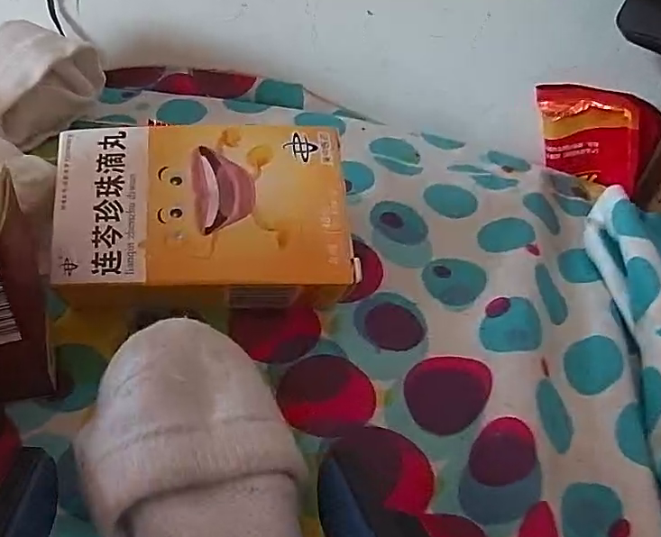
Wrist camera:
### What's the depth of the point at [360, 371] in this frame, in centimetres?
It's roughly 16.4 centimetres from the lens.

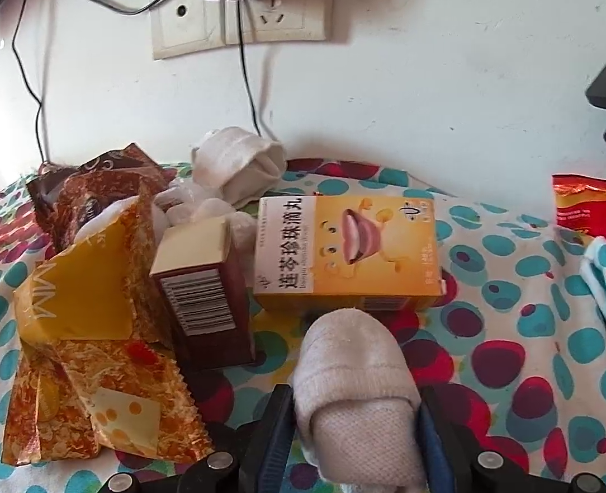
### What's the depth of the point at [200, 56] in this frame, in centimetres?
It's roughly 26.7 centimetres from the lens.

